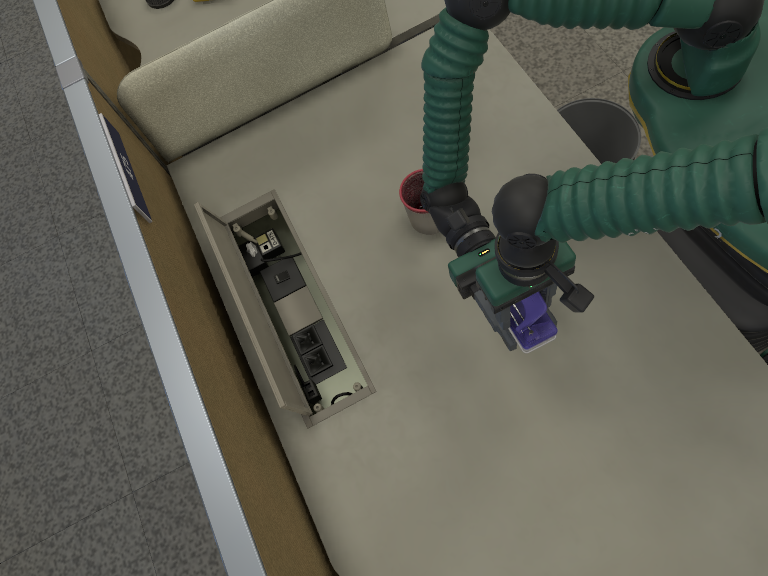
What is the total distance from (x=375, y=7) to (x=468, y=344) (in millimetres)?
708

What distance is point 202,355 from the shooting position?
0.950 metres

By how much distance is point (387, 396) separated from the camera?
1105 mm

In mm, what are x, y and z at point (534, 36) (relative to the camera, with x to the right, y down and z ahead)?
(539, -901, 2317)

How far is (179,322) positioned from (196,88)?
0.562 meters

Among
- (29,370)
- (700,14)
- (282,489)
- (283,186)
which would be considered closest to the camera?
(700,14)

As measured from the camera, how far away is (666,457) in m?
0.989

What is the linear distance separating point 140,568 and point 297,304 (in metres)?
1.040

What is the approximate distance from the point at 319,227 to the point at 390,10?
56.5 cm

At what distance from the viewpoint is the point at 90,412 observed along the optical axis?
202.8 cm

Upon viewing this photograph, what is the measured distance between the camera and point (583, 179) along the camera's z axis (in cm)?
58.3

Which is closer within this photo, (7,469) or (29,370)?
(7,469)

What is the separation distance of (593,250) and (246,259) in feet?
2.235

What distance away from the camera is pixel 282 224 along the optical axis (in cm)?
138.9

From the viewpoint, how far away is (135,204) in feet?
3.243

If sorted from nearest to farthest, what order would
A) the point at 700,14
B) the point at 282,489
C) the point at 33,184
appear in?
the point at 700,14 < the point at 282,489 < the point at 33,184

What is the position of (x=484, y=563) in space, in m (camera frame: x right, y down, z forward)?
(0.151, 0.415, 0.974)

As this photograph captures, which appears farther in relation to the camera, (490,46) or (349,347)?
(490,46)

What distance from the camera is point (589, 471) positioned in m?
1.000

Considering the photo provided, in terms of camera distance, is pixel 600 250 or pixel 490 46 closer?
pixel 600 250

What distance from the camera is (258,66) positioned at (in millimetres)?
1289

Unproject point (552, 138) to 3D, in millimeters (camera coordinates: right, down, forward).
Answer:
(326, -290, 1253)

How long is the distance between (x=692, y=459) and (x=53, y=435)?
183.4cm
